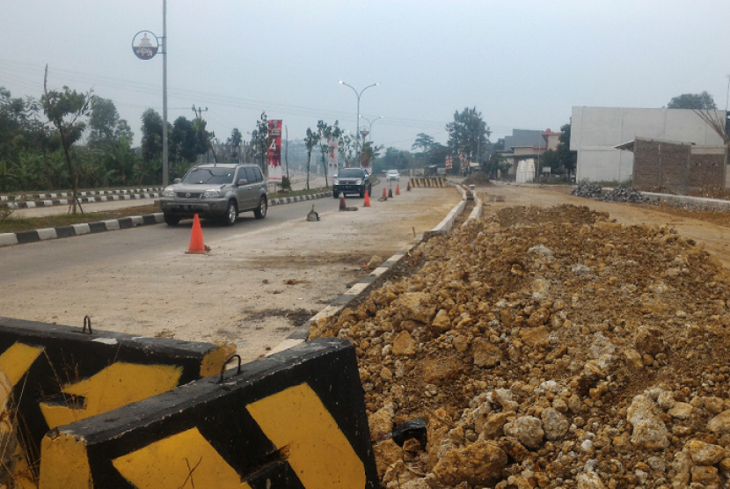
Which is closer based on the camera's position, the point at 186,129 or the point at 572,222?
the point at 572,222

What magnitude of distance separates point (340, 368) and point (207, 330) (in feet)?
10.6

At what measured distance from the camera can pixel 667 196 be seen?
24188 mm

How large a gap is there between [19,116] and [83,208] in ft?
72.6

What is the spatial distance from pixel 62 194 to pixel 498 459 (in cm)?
2879

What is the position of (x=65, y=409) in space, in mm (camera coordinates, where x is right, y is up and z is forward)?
(-1328, -731, 2986)

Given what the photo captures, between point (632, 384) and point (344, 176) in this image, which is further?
point (344, 176)

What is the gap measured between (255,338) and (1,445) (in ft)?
8.60

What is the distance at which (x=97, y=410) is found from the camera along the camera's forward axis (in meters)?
2.92

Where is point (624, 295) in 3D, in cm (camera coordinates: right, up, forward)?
(182, -36, 472)

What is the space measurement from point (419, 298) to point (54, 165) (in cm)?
3017

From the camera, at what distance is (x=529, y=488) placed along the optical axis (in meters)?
2.68

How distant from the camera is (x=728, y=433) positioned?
2.60 m

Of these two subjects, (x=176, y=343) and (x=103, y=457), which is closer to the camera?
(x=103, y=457)

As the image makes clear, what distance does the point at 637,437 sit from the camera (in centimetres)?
271

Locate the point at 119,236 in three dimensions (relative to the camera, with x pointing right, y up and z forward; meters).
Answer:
(-5.05, 0.17, 13.84)

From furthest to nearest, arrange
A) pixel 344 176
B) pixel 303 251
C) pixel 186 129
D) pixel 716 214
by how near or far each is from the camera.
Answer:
pixel 186 129
pixel 344 176
pixel 716 214
pixel 303 251

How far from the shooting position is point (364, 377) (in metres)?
4.06

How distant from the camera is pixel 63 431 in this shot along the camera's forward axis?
1.84 meters

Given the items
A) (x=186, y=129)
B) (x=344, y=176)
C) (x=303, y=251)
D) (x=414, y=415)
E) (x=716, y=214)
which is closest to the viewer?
(x=414, y=415)

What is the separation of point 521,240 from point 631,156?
4791cm

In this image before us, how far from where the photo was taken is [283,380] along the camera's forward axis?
2.33 m

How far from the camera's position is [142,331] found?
5.47 m
